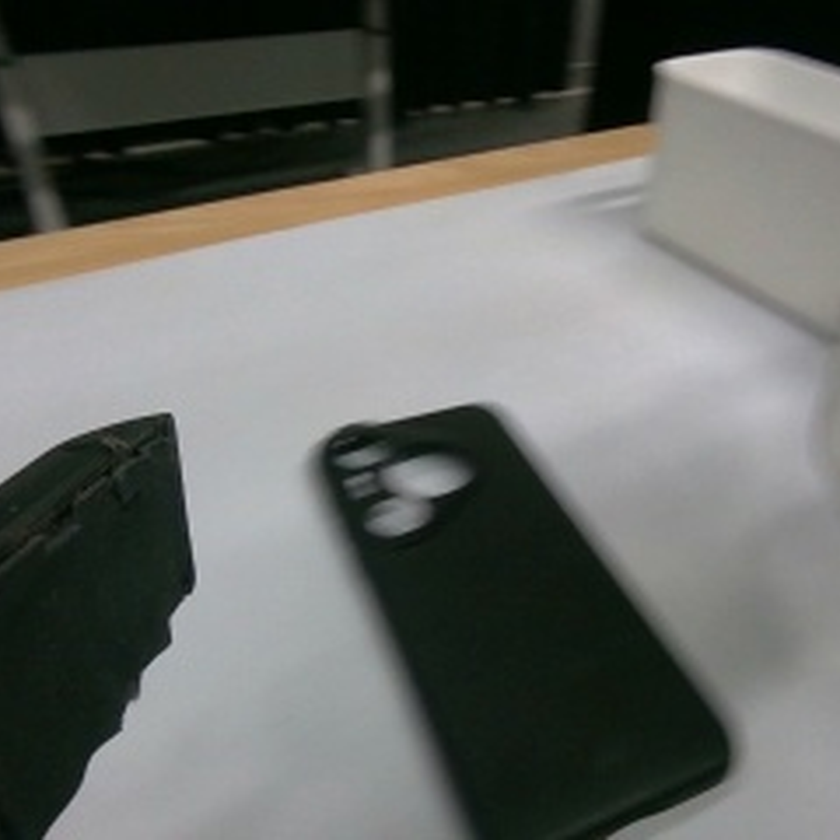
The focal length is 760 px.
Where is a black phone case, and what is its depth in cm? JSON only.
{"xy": [579, 733], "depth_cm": 20.1}
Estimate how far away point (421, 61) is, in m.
2.277
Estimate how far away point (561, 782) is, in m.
0.191
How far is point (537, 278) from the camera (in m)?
0.410
